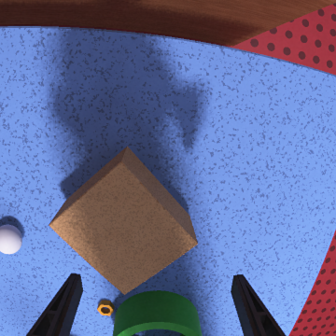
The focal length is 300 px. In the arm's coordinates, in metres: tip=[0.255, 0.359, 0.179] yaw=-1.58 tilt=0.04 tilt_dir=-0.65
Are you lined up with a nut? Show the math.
Nut: at (104, 310)
Where the gripper would land: (154, 214)
Offset right in the image ≈ -0.055 m
Offset up in the image ≈ -0.142 m
Image right, in the arm's axes = (cos(yaw), sin(yaw)) = (cos(-1.58), sin(-1.58)) = (-0.009, -1.000)
Image up, in the arm's axes = (-sin(yaw), cos(yaw)) = (1.000, -0.009)
Move = offset right × image right + offset up × image up = -0.055 × (-0.009, -1.000) + (-0.142) × (1.000, -0.009) = (-0.142, 0.056) m
Goal = tip + move = (0.255, 0.359) + (-0.142, 0.056) = (0.113, 0.415) m
Length of the move = √((-0.142)² + 0.056²) = 0.153 m
Lined up (within 0.02 m)? 0.153 ≥ 0.02, so no
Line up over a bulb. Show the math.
Bulb: at (3, 239)
Where the gripper would land: (154, 214)
Offset right in the image ≈ -0.142 m
Offset up in the image ≈ -0.041 m
Image right, in the arm's axes = (cos(yaw), sin(yaw)) = (cos(-1.58), sin(-1.58)) = (-0.009, -1.000)
Image up, in the arm's axes = (-sin(yaw), cos(yaw)) = (1.000, -0.009)
Move = offset right × image right + offset up × image up = -0.142 × (-0.009, -1.000) + (-0.041) × (1.000, -0.009) = (-0.040, 0.142) m
Goal = tip + move = (0.255, 0.359) + (-0.040, 0.142) = (0.215, 0.501) m
Length of the move = √((-0.040)² + 0.142²) = 0.148 m
Lined up to begin with (within 0.02 m)? 0.148 ≥ 0.02, so no
